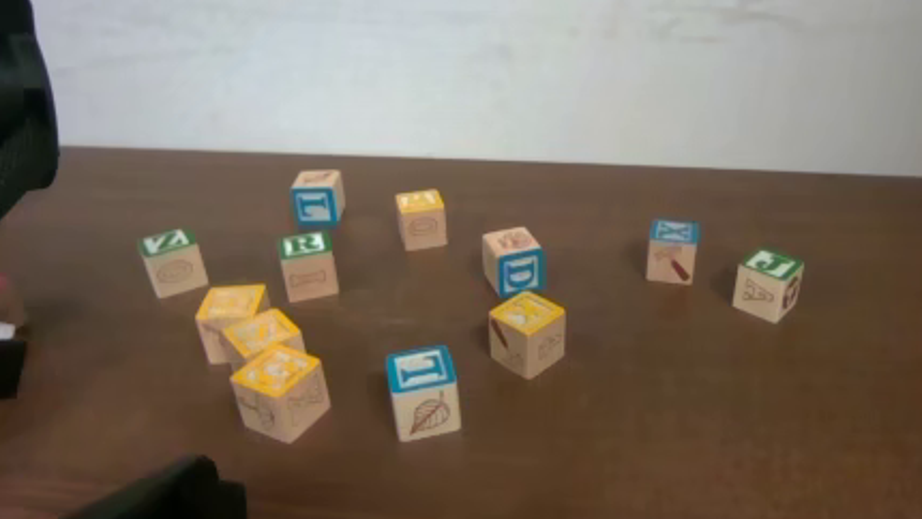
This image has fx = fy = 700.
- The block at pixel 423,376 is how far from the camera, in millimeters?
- 328 mm
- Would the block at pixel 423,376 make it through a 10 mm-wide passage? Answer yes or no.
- No
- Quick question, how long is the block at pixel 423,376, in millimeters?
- 41 mm
